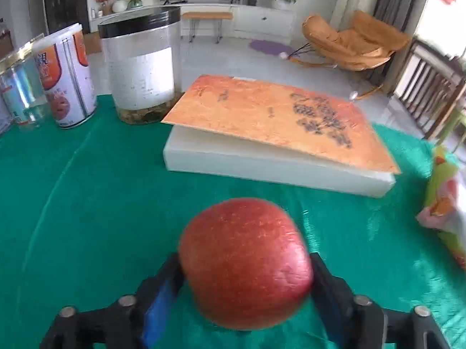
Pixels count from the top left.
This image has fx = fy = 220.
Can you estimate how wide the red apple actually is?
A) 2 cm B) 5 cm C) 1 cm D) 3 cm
B)

